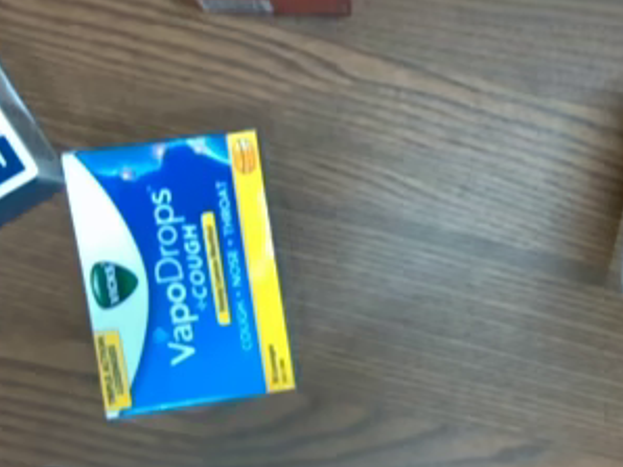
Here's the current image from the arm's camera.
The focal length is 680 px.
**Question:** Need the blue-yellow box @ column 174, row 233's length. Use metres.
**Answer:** I'd put the blue-yellow box @ column 174, row 233 at 0.110 meters.

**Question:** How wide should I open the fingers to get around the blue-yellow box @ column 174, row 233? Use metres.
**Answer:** About 0.077 meters, judging by the image.

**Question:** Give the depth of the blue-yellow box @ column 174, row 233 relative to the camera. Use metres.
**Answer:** Depth: 0.282 meters.

